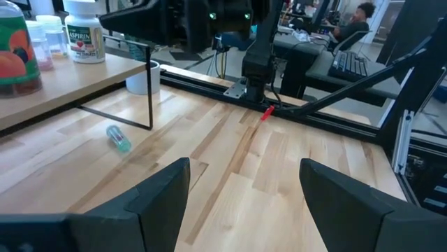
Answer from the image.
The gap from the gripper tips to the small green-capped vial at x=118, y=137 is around 15 inches.
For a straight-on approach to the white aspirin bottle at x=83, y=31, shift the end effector 9 inches to the left and 3 inches up.
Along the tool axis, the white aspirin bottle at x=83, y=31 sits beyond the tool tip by 11 inches.
